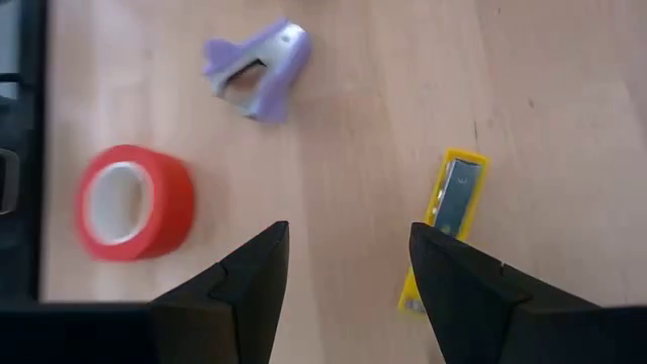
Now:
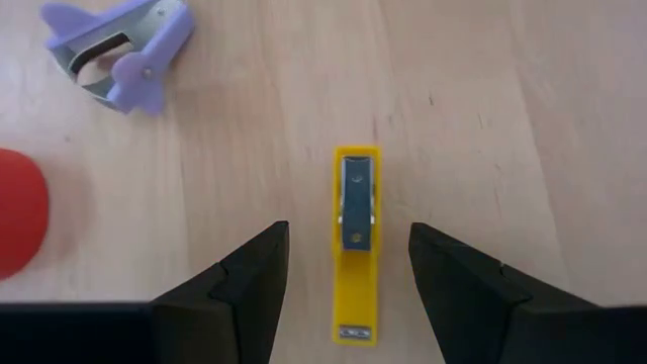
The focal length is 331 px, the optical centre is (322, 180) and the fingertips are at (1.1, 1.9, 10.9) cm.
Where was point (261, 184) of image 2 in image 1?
[370, 182]
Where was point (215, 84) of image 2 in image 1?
[329, 95]
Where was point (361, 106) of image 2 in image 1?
[462, 112]
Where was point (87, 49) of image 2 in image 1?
[233, 73]
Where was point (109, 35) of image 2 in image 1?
[248, 62]
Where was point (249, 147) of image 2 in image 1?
[359, 149]
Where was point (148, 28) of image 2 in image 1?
[277, 54]
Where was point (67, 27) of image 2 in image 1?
[219, 58]
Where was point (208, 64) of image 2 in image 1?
[323, 79]
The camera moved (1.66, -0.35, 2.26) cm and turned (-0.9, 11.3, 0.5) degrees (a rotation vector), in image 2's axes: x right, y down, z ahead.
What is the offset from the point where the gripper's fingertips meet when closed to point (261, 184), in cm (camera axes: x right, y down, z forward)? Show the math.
Match in image 1: (370, 182)
Lens distortion: small
Without the rotation = (370, 182) rotated by (0.9, -11.3, -0.5) degrees = (304, 177)
Shift in x = 304 − 261 = 43 px
Pixels from centre = 304 − 322 = -18 px
Depth = (focal length × move right − pixels from centre × move ahead) / shift = (331 × 1.66 − (-18) × 2.26) / 43 = (549.46 − (-40.68)) / 43 = 590.14 / 43 = 13.7 cm
Right of the camera = (x − centre x) × depth / focal length = (261 − 322) × 13.7 / 331 = -2.5 cm
Down from the camera = (y − centre y) × depth / focal length = (184 − 180) × 13.7 / 331 = 0.2 cm
Offset = (right, down, depth) − fingertips = (-2.5, 0.2, 13.7) − (1.1, 1.9, 10.9) = (-3.6, -1.7, 2.8) cm
If I closed now, would that point be between the fingertips? no
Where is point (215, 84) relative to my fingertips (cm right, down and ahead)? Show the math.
Match in image 1: (329, 95)
Lens distortion: small
Without the rotation = (329, 95) rotated by (0.9, -11.3, -0.5) degrees = (262, 88)
Shift in x = 262 − 215 = 47 px
Pixels from centre = 262 − 322 = -60 px
Depth = (focal length × move right − pixels from centre × move ahead) / shift = (331 × 1.66 − (-60) × 2.26) / 47 = (549.46 − (-135.6)) / 47 = 685.06 / 47 = 14.6 cm
Right of the camera = (x − centre x) × depth / focal length = (215 − 322) × 14.6 / 331 = -4.7 cm
Down from the camera = (y − centre y) × depth / focal length = (84 − 180) × 14.6 / 331 = -4.2 cm
Offset = (right, down, depth) − fingertips = (-4.7, -4.2, 14.6) − (1.1, 1.9, 10.9) = (-5.8, -6.1, 3.7) cm
If I closed now, would that point be between the fingertips? no
